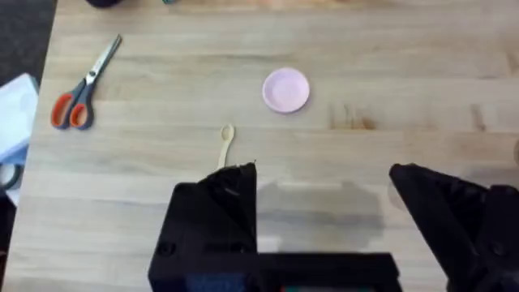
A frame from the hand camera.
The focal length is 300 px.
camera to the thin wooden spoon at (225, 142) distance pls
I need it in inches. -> 19.6in.
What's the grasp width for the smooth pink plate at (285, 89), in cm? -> 8.0cm.
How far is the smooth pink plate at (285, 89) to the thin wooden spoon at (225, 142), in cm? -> 13.4cm.
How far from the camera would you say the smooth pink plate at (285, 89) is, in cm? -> 49.7cm.
